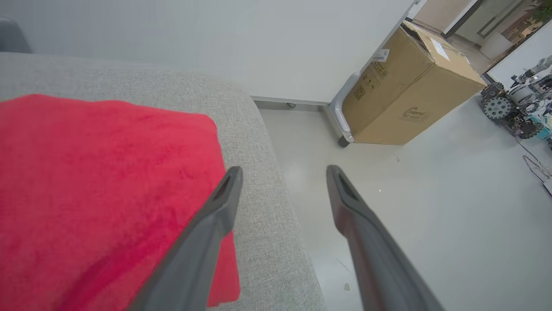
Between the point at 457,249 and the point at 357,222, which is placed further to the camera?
the point at 457,249

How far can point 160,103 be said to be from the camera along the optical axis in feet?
0.78

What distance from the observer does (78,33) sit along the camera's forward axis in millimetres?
398

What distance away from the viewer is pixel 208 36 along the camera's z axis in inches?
19.11

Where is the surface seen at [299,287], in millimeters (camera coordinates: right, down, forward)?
(22, 120, 189)

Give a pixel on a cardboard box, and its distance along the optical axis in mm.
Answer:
(410, 87), 665 mm

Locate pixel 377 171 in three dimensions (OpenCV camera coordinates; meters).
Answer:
(0.392, 0.069, 0.817)

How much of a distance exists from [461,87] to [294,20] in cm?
63.5

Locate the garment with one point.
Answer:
[98, 189]

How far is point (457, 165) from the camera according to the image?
1.01m

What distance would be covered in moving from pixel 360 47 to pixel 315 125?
12.15 inches

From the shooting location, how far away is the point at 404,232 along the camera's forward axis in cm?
70.4

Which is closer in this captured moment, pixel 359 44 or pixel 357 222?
pixel 357 222

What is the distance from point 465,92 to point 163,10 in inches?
37.74

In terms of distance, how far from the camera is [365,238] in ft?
0.23

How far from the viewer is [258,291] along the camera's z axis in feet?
0.56

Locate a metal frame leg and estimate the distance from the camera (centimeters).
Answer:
(337, 109), 84.6 centimeters

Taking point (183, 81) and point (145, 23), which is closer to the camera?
point (183, 81)

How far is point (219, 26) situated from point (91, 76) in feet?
1.10

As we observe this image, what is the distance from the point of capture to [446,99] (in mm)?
753
